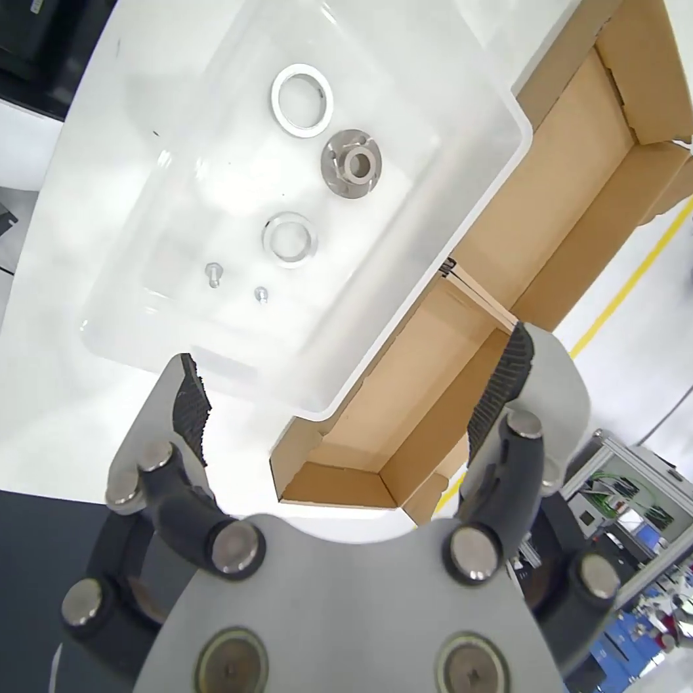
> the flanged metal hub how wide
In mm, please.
52 mm
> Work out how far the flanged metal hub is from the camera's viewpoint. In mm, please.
Depth: 264 mm.
